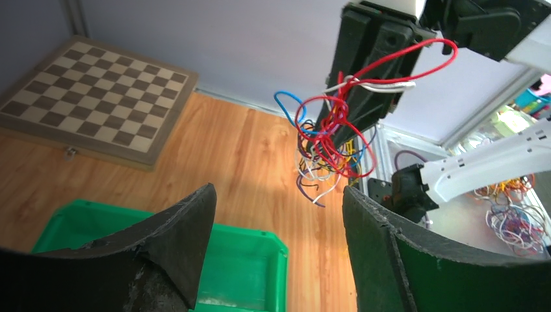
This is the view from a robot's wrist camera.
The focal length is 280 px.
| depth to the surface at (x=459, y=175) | 18.0in |
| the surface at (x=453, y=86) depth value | 27.6in |
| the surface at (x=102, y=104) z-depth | 21.5in |
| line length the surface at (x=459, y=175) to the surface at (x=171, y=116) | 21.5in |
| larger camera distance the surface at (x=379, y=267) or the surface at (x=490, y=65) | The surface at (x=490, y=65) |
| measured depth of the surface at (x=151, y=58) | 26.2in |
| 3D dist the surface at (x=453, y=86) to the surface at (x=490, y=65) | 3.2in |
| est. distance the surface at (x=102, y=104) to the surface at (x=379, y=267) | 24.0in |
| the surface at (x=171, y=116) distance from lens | 22.8in |
